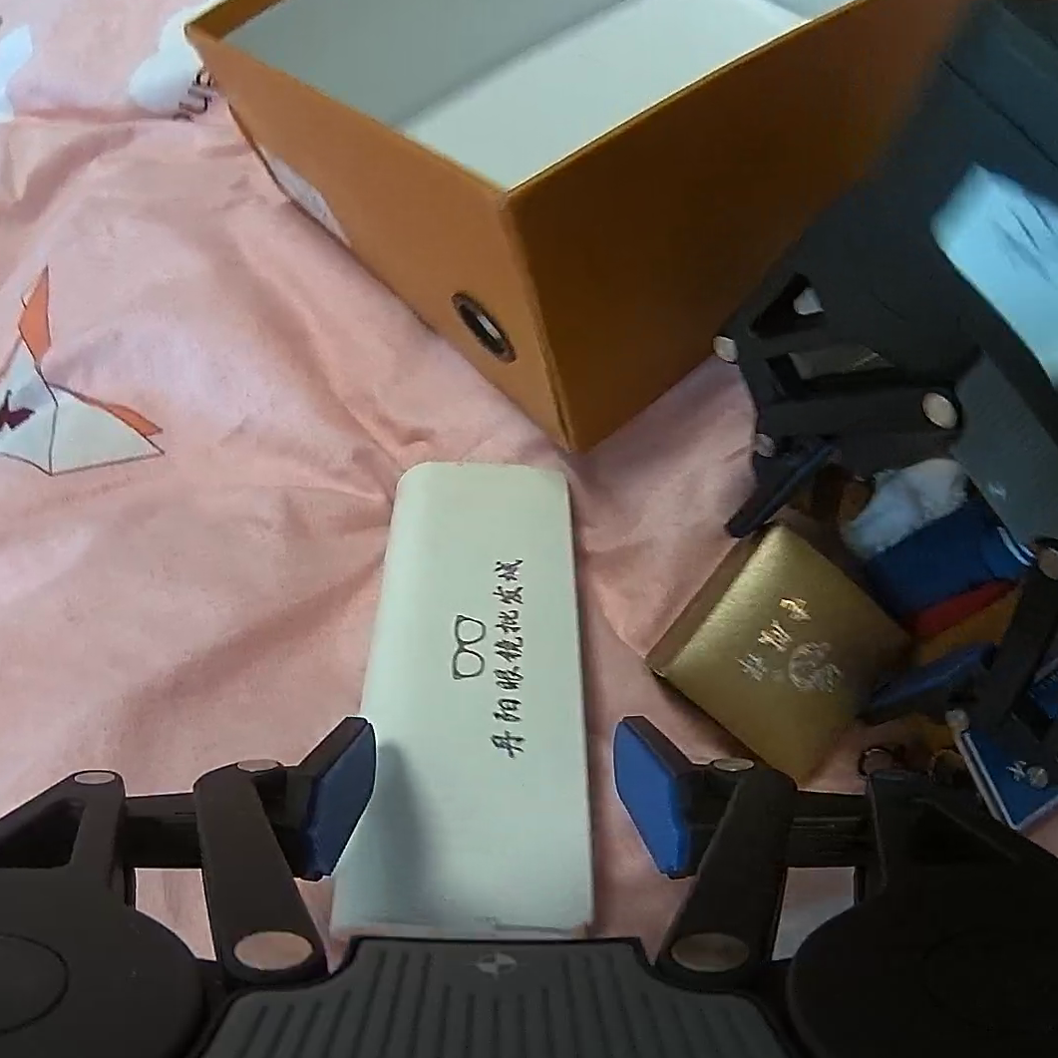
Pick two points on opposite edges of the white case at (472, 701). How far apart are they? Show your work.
Real size: about 5.7 cm
Edge pixels: (362, 701), (584, 701)
Size in pixels = 584 - 362 = 222 px
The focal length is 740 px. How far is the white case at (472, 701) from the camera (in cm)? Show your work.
Distance = focal length * real size / size in pixels = 740 * 5.7 / 222 = 19.0 cm
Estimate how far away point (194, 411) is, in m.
0.25
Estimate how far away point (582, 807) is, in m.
0.17
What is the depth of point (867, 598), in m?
0.18
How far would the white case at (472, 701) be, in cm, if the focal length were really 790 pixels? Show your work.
Distance = focal length * real size / size in pixels = 790 * 5.7 / 222 = 20.3 cm
